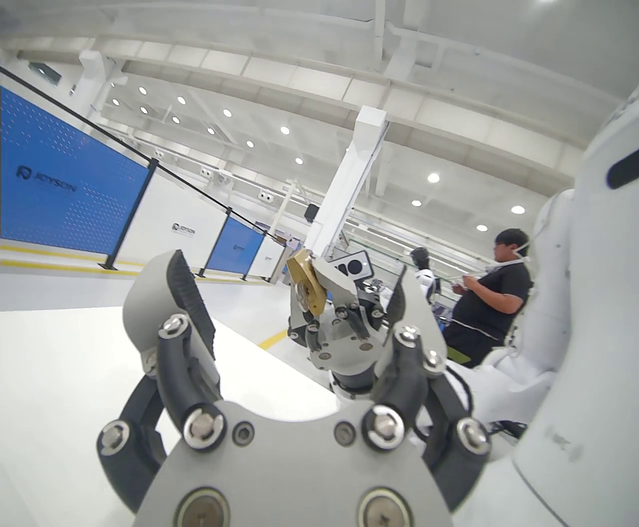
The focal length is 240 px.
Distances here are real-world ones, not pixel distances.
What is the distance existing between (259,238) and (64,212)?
123.39 inches

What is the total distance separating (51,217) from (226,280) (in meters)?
2.561

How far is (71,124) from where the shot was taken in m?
1.527

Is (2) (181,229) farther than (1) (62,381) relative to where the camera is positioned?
Yes

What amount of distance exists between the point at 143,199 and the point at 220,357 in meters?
2.367

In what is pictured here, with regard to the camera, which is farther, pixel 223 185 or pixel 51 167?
pixel 223 185

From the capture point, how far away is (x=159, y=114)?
6751 mm

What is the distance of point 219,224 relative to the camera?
3.480 metres

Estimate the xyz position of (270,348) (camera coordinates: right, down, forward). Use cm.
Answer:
(-32.0, 83.1, 239.5)

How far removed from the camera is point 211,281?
3.483 m

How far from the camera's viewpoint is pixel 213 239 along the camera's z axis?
3550mm

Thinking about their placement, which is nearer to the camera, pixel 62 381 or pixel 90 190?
pixel 62 381

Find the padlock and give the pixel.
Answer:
[305, 285]

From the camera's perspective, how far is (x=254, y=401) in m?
0.459

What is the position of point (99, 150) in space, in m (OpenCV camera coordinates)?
(-1.588, -0.905, 1.764)

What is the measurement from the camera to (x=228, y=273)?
4.561 m

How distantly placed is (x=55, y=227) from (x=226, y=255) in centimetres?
239.9

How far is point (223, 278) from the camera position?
4009 mm
